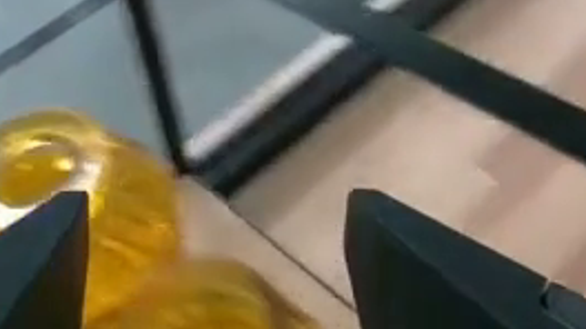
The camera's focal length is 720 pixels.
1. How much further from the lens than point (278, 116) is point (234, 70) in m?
1.33 m.
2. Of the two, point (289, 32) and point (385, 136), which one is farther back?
That would be point (289, 32).
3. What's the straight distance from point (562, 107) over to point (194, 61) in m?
Approximately 1.64 m.
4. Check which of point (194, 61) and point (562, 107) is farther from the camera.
Point (194, 61) lies farther out.
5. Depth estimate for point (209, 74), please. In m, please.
The depth is 1.70 m.
